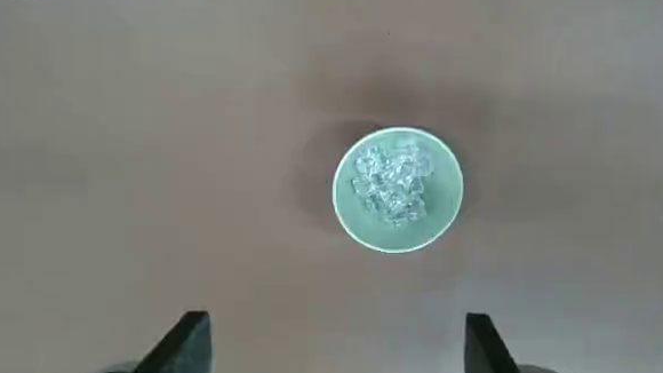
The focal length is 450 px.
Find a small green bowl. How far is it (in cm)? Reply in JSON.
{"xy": [399, 191], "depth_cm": 43.0}
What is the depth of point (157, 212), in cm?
44.6
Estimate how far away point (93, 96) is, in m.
0.410
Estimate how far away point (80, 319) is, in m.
0.472
